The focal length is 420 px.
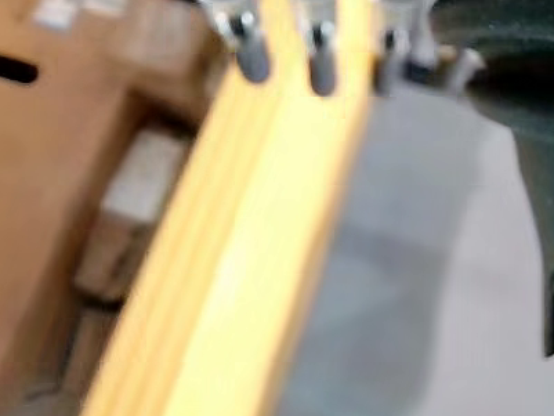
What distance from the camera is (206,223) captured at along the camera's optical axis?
0.971 ft

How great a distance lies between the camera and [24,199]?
0.49 m

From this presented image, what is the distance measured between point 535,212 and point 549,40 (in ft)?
0.15

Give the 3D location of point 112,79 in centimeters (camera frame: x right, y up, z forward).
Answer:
(-18.2, 14.5, 49.7)

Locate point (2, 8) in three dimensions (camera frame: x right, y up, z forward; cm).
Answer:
(-31.6, 23.3, 52.6)

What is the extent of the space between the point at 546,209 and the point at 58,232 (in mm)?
489

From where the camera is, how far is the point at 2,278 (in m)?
0.49

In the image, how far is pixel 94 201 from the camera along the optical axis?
509mm

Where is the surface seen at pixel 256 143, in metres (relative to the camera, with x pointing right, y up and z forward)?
(-0.013, 0.046, 0.299)

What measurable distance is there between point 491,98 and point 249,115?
23.9cm

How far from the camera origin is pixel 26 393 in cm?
51.5

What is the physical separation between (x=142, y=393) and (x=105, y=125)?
313 millimetres

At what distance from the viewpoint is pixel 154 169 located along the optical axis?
521 millimetres

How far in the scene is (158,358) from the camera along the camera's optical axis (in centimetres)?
28.3

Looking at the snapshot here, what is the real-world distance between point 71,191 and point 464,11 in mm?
490

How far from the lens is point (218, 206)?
0.973 feet

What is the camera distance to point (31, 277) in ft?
1.58
